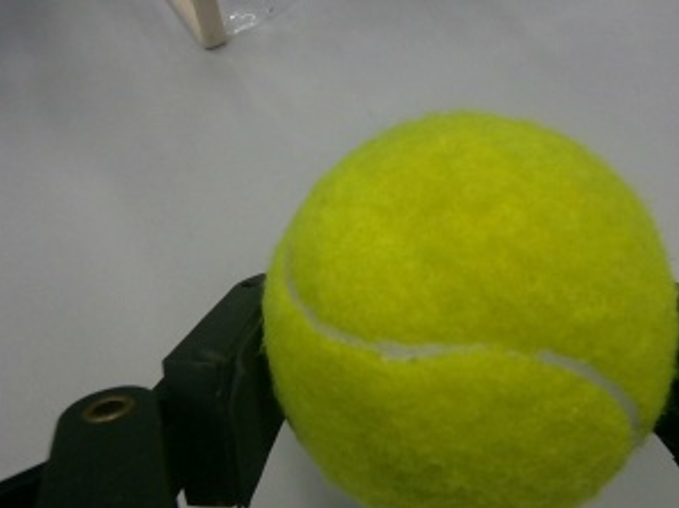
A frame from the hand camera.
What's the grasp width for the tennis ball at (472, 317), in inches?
~2.1 in
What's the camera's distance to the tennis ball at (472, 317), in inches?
~2.2 in
